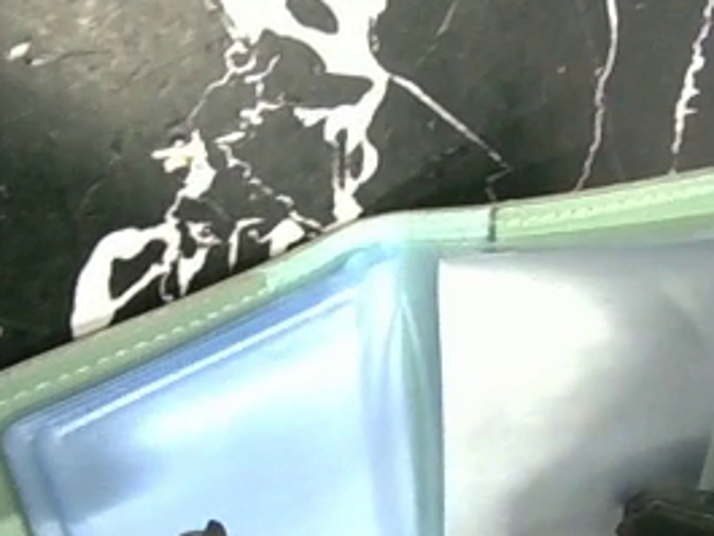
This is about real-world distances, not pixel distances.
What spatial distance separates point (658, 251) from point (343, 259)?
0.057 metres

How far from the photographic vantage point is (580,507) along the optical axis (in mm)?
220

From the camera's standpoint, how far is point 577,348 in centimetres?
19.6

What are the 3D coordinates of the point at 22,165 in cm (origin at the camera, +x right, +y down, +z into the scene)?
(-4.3, -1.3, 14.6)

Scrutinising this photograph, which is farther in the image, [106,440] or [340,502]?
[340,502]

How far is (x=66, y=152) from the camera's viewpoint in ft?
0.488

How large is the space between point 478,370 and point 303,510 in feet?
0.133

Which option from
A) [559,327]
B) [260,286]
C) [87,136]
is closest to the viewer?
[87,136]

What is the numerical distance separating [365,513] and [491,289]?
4.9cm

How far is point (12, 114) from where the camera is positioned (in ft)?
0.468

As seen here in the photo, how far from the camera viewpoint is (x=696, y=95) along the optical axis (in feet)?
0.725

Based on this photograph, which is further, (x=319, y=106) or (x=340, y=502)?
(x=340, y=502)

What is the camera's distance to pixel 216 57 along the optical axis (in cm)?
15.6

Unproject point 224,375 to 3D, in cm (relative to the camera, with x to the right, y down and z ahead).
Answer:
(-2.0, 1.7, 16.6)

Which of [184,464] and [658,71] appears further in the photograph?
[658,71]

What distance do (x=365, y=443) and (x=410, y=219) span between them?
1.60 inches

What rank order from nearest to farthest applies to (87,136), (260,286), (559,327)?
(87,136), (260,286), (559,327)

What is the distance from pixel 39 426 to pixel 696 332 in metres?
0.120

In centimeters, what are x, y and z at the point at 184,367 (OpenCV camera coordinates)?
(-2.6, 1.5, 16.2)

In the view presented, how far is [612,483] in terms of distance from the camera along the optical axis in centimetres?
21.9

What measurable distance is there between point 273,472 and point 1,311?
52 mm

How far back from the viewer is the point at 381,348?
7.15 inches

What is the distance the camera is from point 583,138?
0.676 ft
